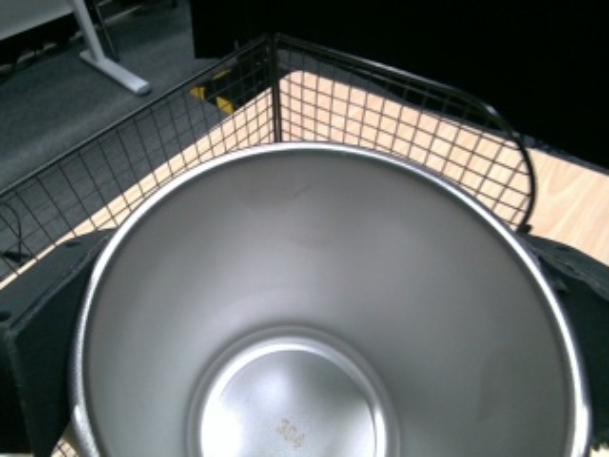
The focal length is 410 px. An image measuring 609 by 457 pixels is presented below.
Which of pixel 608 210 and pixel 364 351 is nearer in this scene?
pixel 364 351

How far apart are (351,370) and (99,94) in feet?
6.21

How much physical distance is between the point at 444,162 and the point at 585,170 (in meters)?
0.14

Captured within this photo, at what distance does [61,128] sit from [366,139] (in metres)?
1.47

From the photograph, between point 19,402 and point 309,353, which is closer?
point 19,402

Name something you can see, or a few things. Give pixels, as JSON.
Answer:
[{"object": "cup", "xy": [328, 305]}]

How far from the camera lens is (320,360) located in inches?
4.30

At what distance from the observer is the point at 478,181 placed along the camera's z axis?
17.01 inches

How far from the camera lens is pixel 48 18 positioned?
163.0 centimetres

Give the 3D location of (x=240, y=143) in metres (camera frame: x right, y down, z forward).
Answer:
(-0.074, -0.098, 0.472)

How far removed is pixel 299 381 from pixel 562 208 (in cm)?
39.8

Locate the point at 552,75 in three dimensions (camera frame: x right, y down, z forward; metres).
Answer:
(0.356, -0.221, 0.618)

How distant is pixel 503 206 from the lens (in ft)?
1.35

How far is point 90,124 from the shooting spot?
5.034 ft

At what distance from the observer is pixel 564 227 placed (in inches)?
15.56

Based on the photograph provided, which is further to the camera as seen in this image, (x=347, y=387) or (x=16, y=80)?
(x=16, y=80)

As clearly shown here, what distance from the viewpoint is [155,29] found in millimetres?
2097

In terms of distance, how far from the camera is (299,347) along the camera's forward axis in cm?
11.1
